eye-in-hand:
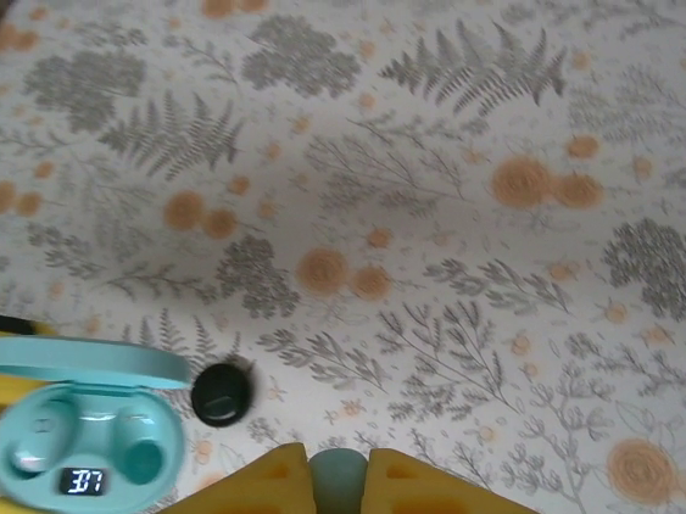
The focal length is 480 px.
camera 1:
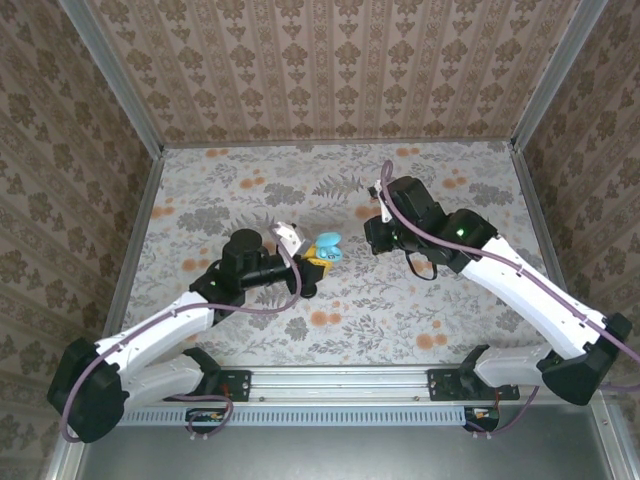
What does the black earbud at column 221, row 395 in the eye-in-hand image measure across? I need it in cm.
~4.7 cm
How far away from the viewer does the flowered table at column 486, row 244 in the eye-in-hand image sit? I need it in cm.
~36.7 cm
